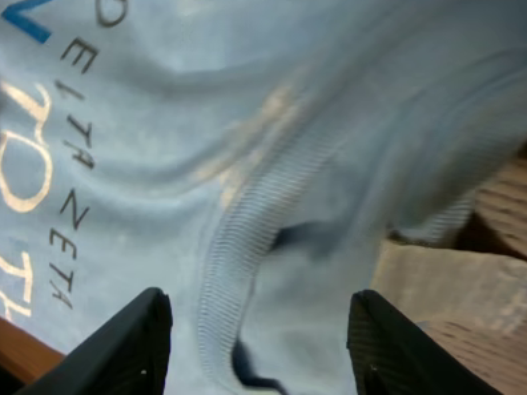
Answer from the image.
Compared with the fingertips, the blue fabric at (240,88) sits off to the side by 0.006 metres to the left.
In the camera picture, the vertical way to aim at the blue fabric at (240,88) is up.
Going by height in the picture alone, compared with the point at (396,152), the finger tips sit lower.
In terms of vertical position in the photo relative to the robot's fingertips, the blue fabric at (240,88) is further up.
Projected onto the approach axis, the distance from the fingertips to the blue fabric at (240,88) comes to 0.061 metres.
